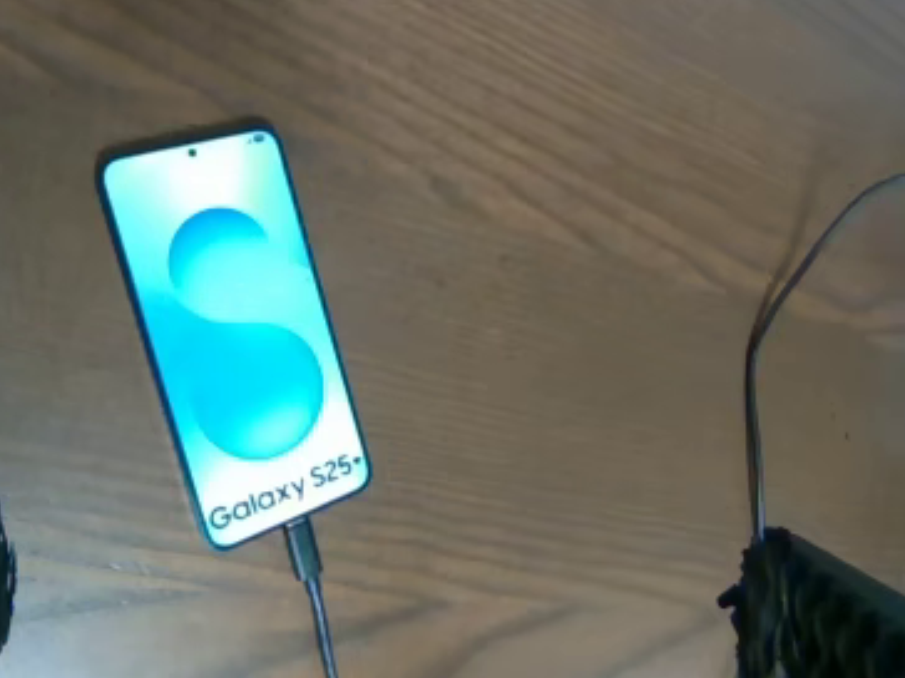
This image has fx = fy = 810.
### Along the tool's pointing axis, how far past the tip is the phone at (195, 185)?
22.7 centimeters

### Should you shift left or right to be lined up with the phone at (195, 185)?
left

